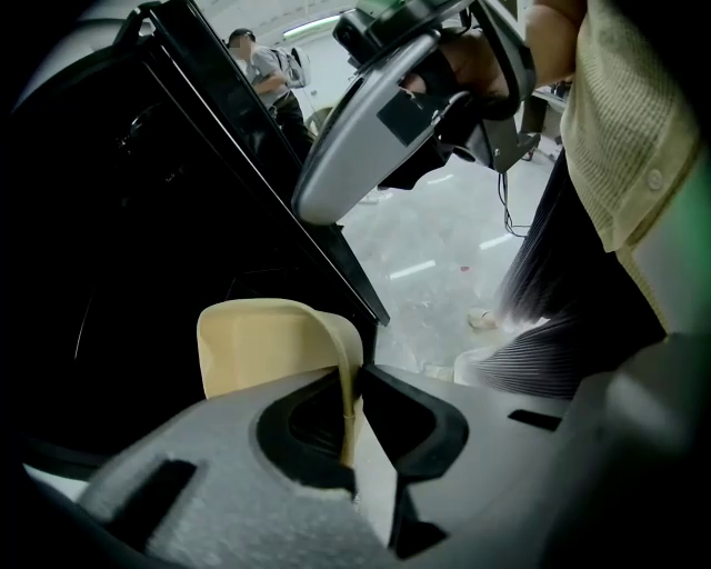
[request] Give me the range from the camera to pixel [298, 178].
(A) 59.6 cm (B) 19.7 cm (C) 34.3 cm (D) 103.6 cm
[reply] B
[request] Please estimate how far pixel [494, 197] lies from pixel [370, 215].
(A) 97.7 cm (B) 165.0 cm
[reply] A
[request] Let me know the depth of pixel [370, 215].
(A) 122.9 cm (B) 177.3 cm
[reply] A
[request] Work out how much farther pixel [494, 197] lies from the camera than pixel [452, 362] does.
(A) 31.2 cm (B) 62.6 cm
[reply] A
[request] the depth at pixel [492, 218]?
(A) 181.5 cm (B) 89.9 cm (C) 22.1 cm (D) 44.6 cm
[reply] B
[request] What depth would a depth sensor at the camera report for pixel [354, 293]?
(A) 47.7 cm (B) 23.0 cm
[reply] A
